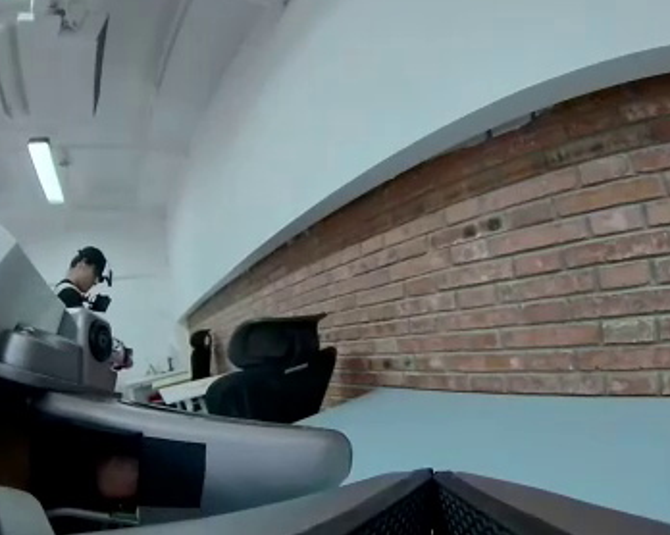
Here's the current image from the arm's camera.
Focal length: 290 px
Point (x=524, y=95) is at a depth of 46.8 cm.
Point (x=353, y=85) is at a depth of 87.5 cm.
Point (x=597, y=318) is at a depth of 41.1 cm.
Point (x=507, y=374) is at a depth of 56.7 cm.
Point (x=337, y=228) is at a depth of 112.9 cm.
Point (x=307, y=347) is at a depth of 87.9 cm.
